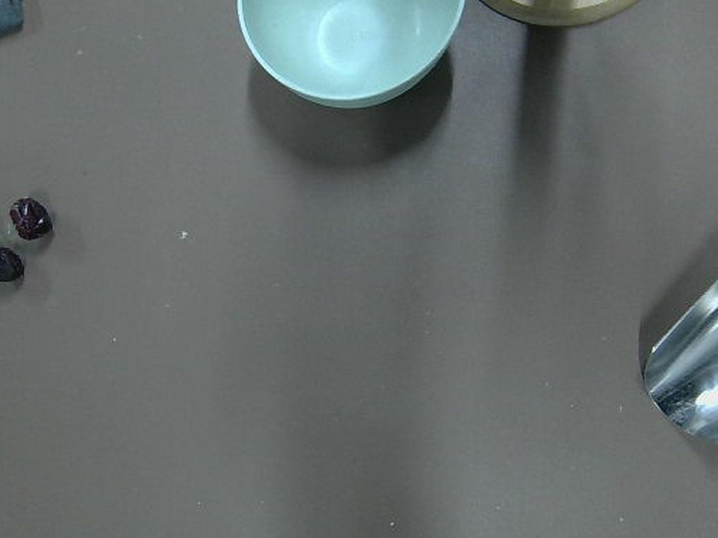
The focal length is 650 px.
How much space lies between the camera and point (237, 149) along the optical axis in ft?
1.44

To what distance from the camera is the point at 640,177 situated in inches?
16.06

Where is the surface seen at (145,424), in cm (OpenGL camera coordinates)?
(-14.0, -10.1, -41.9)

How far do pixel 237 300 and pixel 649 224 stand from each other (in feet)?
0.85

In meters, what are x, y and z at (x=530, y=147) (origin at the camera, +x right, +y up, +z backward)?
(0.107, 0.076, -0.418)

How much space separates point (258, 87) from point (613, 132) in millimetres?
230

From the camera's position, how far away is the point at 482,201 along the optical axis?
0.42 meters

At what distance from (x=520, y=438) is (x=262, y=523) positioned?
16.7 cm

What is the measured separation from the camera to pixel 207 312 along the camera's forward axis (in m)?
0.43

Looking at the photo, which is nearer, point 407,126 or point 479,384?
point 479,384

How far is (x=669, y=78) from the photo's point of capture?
1.362ft

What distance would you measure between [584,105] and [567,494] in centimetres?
23.8

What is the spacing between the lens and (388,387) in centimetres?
40.6

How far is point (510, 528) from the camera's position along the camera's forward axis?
38.6 centimetres

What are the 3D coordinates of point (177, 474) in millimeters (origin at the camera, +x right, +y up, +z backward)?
(-116, -132, -412)

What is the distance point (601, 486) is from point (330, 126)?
278mm

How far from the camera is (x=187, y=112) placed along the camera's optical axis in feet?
1.47

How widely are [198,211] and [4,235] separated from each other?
14.2 cm

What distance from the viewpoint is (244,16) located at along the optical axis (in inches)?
15.39

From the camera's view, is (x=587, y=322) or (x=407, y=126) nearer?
(x=587, y=322)

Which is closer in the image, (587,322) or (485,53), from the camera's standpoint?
(587,322)
